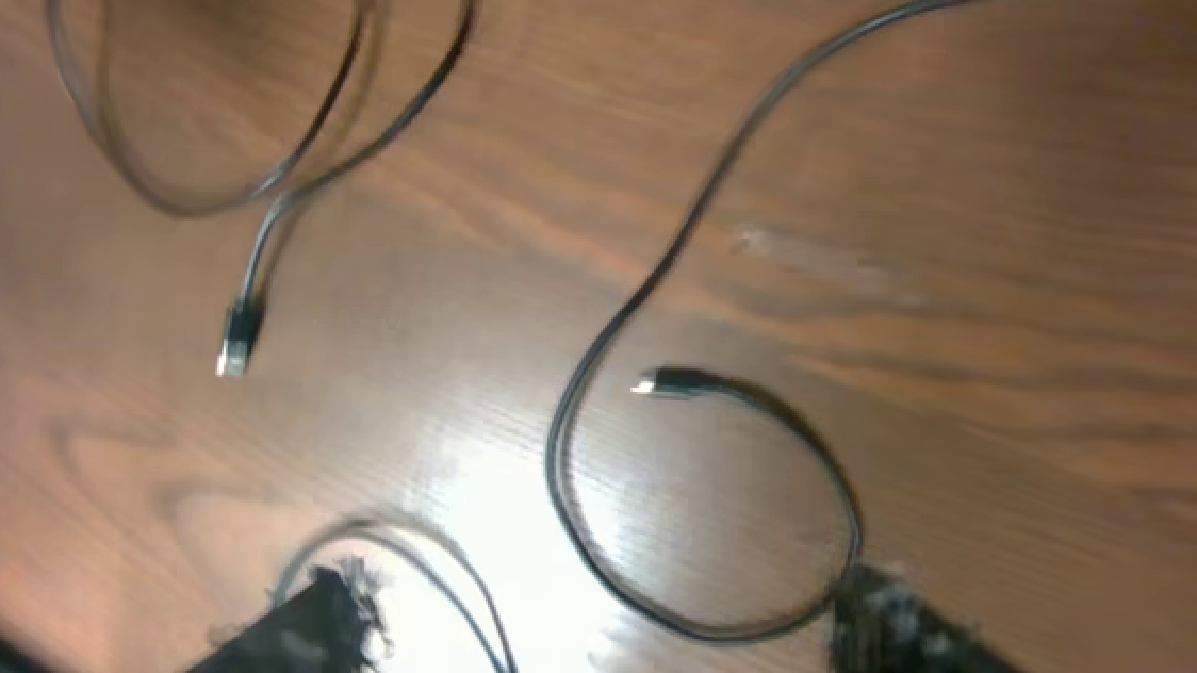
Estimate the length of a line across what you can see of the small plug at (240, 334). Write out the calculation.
Physical span ≈ 4.5 cm
Endpoints: (231, 376), (248, 301)
Apparent span = √((248 − 231)² + (376 − 301)²) = 77 px
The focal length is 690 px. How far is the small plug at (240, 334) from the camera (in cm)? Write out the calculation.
Depth = focal length × physical span ÷ apparent span = 690 × 4.5 ÷ 77 = 40.3 cm
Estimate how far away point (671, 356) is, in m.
0.324
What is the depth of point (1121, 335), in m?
0.270
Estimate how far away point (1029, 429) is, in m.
0.283
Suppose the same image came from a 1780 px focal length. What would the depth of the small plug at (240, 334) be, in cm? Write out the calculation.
Depth = focal length × physical span ÷ apparent span = 1780 × 4.5 ÷ 77 = 104.0 cm
